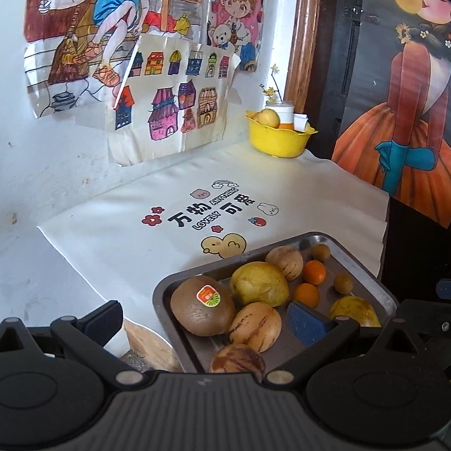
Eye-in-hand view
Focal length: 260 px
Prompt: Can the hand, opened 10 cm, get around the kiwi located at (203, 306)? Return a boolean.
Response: true

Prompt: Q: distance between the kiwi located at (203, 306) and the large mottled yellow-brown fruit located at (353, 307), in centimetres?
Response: It comes to 16.4 cm.

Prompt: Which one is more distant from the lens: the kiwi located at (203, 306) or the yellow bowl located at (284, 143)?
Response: the yellow bowl

